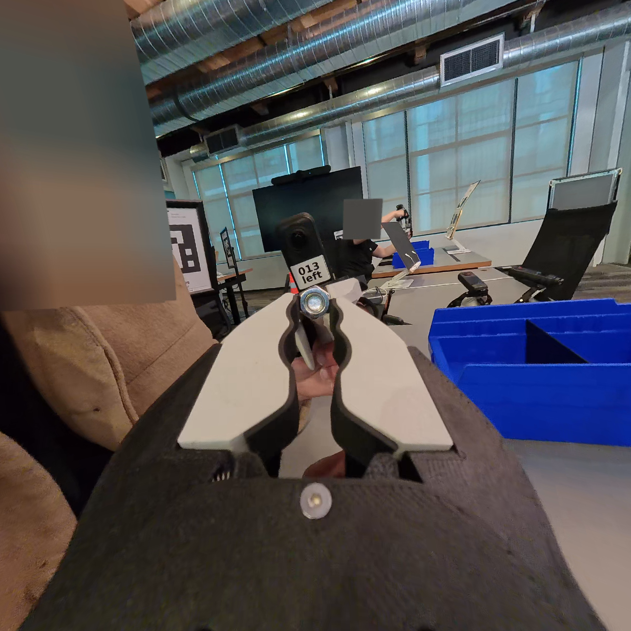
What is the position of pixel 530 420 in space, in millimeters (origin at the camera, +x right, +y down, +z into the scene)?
(234, 114, 288)

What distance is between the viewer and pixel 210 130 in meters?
4.552

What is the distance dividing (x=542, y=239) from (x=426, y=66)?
4.069 m

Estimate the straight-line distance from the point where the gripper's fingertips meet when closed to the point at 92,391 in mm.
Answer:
199

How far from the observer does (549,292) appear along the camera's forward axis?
0.993 m

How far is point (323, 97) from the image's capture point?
4.119 metres

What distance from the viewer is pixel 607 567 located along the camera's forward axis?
0.618ft

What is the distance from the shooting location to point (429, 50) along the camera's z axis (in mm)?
3580

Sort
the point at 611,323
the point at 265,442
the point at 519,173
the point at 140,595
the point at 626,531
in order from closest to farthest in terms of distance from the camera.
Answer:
the point at 140,595 < the point at 265,442 < the point at 626,531 < the point at 611,323 < the point at 519,173

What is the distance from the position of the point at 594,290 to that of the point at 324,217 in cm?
335.4

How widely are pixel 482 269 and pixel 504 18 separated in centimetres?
400.7

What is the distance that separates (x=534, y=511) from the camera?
53mm

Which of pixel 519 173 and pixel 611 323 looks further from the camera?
pixel 519 173

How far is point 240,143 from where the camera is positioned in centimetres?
439.6

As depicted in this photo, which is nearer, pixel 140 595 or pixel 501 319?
pixel 140 595

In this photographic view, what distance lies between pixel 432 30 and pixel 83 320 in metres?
3.779

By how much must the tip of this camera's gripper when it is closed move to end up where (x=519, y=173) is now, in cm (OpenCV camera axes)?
(320.3, -222.5, 401.4)

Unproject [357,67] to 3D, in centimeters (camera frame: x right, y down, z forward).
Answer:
(56.9, -339.1, 362.1)

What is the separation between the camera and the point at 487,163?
4234 millimetres

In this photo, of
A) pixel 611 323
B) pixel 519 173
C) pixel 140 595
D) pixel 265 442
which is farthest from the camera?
pixel 519 173

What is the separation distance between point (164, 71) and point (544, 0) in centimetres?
406.1

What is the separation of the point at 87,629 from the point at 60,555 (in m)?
0.246

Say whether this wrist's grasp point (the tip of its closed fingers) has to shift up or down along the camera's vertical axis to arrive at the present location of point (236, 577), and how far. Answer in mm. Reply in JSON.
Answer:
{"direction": "down", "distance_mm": 48}

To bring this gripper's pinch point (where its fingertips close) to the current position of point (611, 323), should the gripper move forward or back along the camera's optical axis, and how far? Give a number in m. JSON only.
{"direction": "forward", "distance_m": 0.257}

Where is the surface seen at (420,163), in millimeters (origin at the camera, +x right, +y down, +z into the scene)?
(1786, -2572, 4489)

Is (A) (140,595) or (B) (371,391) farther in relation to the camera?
(B) (371,391)

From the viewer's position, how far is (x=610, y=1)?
10.083ft
